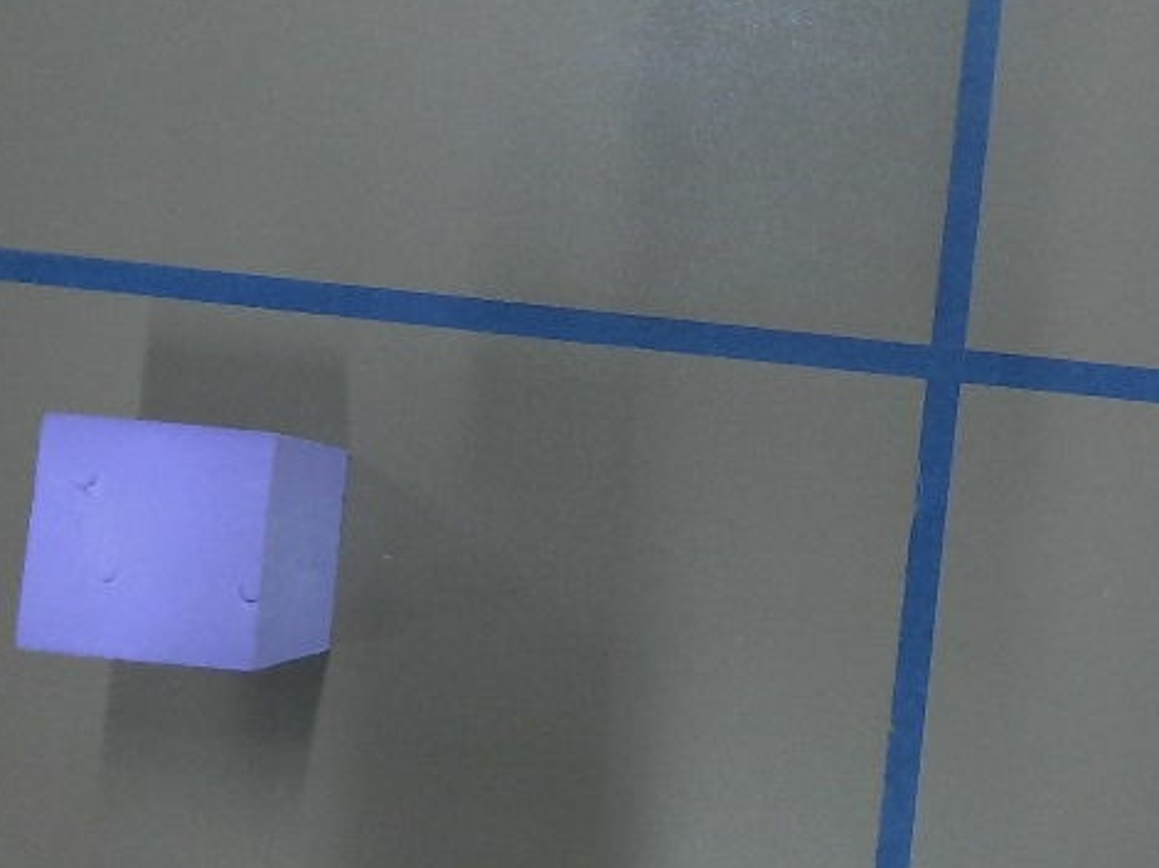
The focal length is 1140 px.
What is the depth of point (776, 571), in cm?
33.9
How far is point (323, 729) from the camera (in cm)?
34.1
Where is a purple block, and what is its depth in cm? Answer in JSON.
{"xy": [180, 547], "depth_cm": 28.5}
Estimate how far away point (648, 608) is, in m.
0.34
